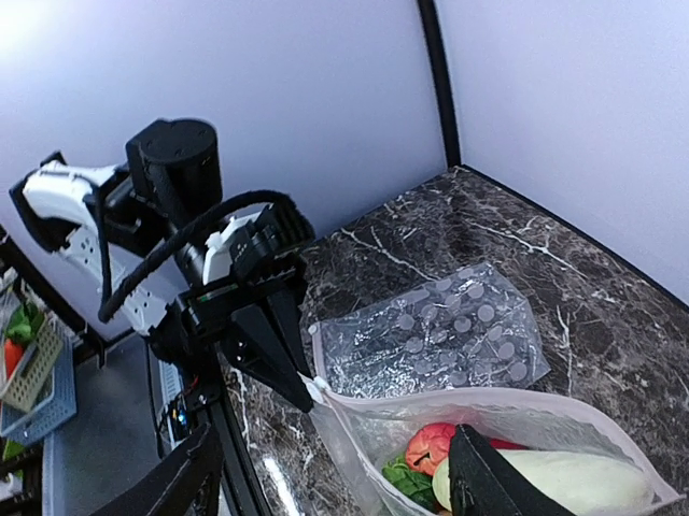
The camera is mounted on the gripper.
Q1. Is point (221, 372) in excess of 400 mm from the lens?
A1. yes

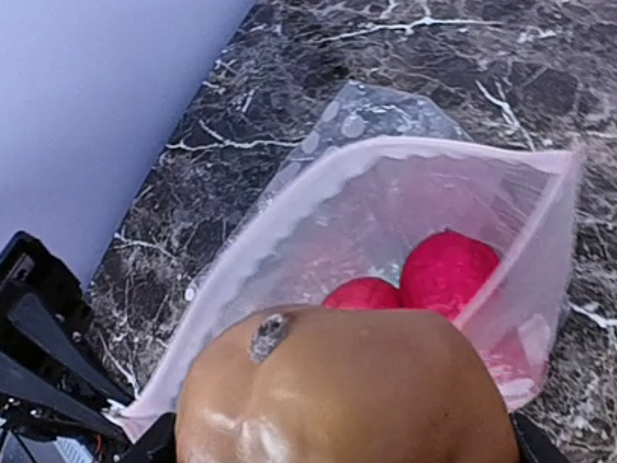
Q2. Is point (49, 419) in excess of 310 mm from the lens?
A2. no

